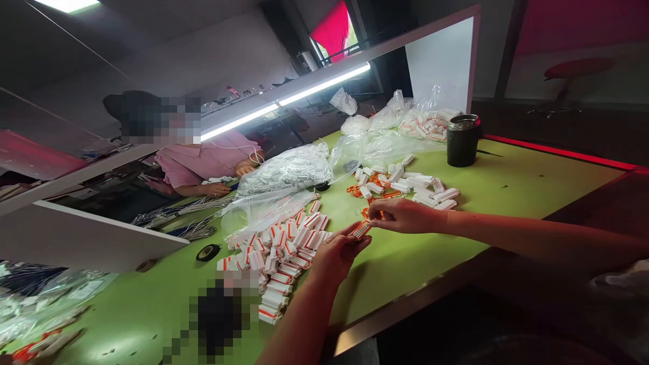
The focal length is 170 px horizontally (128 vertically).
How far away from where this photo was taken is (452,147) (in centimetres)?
37.4

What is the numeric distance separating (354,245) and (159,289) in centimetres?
61.9

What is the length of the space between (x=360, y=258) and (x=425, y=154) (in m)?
0.436

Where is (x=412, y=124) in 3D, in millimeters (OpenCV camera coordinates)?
(289, -256, 532)

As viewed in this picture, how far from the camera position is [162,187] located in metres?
2.413

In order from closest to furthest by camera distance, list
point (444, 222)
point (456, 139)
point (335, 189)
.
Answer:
point (444, 222)
point (456, 139)
point (335, 189)

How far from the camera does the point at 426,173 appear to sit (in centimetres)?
43.9

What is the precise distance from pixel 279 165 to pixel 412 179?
43.8 centimetres

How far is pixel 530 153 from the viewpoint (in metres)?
0.336

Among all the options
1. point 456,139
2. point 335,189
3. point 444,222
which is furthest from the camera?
point 335,189

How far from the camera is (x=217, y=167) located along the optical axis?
1.057 meters

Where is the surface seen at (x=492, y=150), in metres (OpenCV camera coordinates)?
(0.446, -0.116, 0.392)

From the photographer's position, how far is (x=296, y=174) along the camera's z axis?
58.6cm

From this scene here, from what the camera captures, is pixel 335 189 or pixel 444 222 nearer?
pixel 444 222

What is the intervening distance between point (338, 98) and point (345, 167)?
17.90 inches

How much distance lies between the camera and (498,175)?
0.334 metres

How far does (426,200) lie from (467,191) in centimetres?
9.9

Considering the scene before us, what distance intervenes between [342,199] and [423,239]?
0.846 feet

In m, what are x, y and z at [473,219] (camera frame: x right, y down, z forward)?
(0.219, 0.072, 0.222)

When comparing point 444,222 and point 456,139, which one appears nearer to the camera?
point 444,222

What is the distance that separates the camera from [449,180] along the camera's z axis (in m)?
0.384

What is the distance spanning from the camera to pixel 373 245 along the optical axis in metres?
0.347
